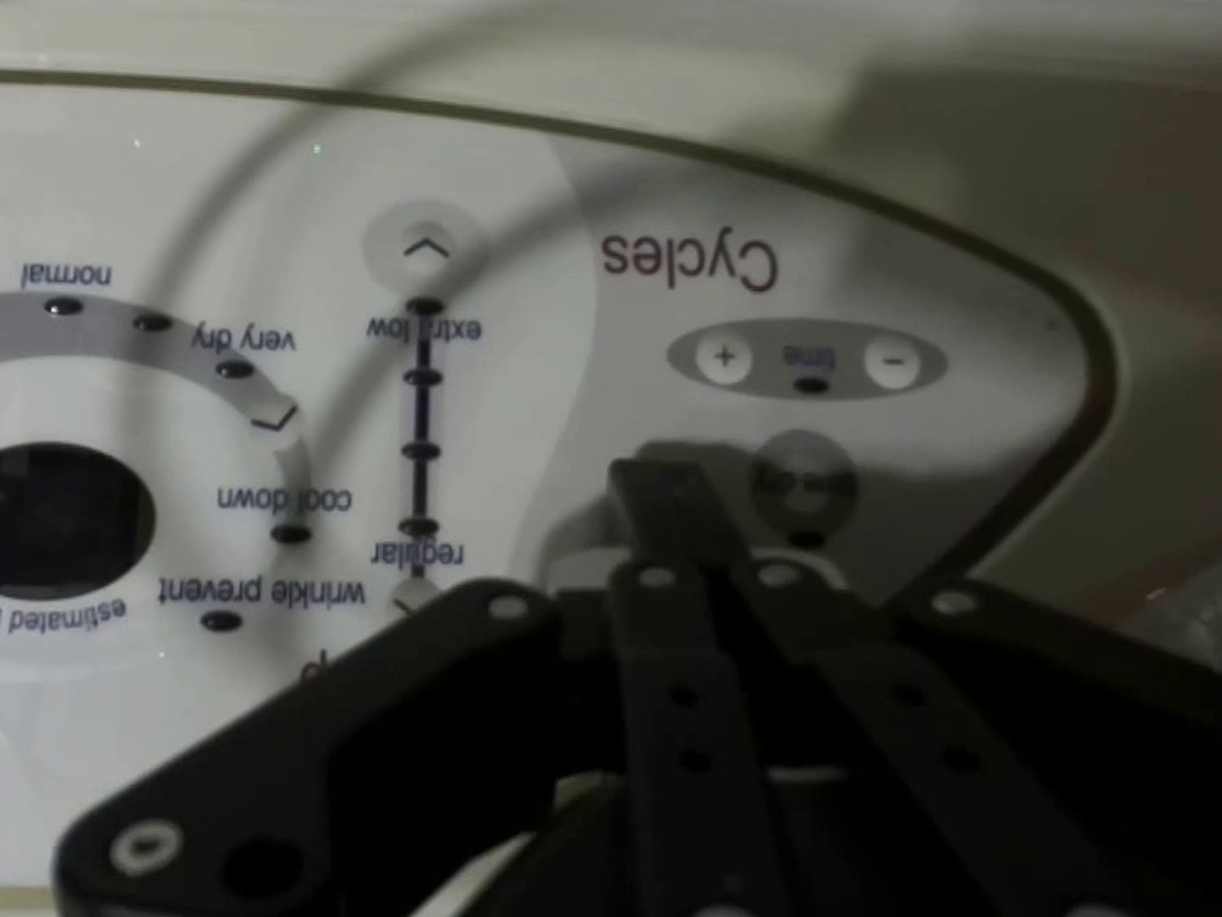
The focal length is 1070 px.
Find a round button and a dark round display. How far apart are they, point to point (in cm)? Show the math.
Round button: at (721, 356), depth ≈ 18.4 cm
Dark round display: at (46, 509), depth ≈ 17.2 cm
Difference in the image plane ≈ 11.4 cm
Depth difference = 18.4 - 17.2 = 1.2 cm
Total distance = √(difference in the image plane² + depth difference²) = √(11.4² + 1.2²) = 11.5 cm
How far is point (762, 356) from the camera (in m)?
0.184
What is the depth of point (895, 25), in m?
0.205
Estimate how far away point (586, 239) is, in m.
0.187
